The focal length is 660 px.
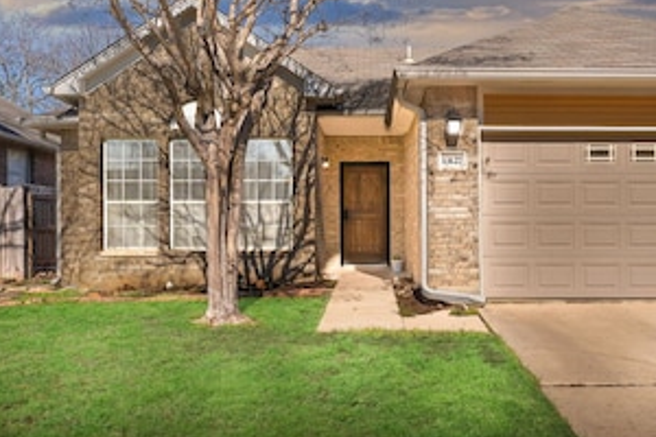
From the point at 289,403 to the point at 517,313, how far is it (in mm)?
4415

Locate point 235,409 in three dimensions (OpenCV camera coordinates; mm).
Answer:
(-635, 1349, 4664)

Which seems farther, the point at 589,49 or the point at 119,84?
the point at 119,84

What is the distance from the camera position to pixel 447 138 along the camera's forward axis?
29.7 feet

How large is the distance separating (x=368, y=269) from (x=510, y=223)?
516cm

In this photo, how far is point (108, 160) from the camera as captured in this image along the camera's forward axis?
38.7ft

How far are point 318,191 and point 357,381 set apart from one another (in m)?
6.89

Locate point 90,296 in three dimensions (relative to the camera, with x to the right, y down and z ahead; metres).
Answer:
(-3.80, 1.27, 10.97)

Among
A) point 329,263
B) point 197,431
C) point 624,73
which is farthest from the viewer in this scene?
point 329,263

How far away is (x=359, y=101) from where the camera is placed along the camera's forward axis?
12946 millimetres

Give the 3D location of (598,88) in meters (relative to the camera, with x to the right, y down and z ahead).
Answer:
(3.85, -1.84, 9.03)

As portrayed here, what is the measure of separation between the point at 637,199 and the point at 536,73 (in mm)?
2445

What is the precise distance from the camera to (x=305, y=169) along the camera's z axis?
11585 millimetres

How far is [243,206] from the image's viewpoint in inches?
455

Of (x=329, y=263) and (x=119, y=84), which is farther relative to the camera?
(x=329, y=263)

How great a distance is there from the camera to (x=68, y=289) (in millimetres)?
11894

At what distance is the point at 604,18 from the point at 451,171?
486 centimetres

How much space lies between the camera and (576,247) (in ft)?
30.2

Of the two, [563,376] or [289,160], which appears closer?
[563,376]

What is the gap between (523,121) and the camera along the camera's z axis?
30.4 feet

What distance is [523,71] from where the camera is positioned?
28.4 feet

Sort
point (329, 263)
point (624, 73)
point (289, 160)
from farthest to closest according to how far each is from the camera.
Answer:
point (329, 263) → point (289, 160) → point (624, 73)

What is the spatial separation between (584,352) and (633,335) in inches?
44.8
